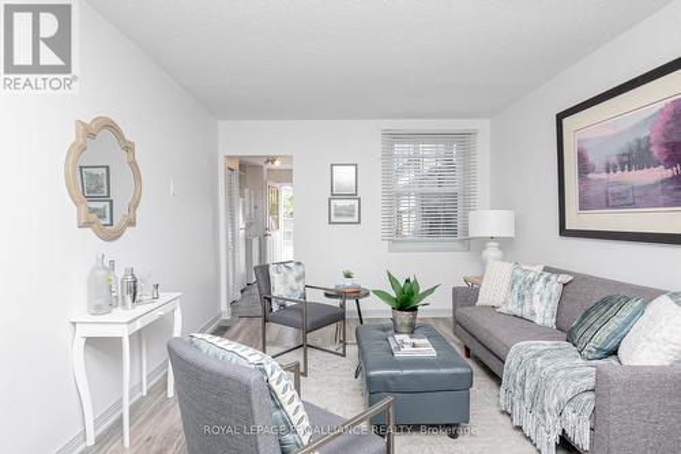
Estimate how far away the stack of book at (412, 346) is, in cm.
234.2
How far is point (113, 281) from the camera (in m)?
2.271
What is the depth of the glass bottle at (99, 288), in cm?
211.5
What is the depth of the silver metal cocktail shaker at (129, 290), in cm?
228.7
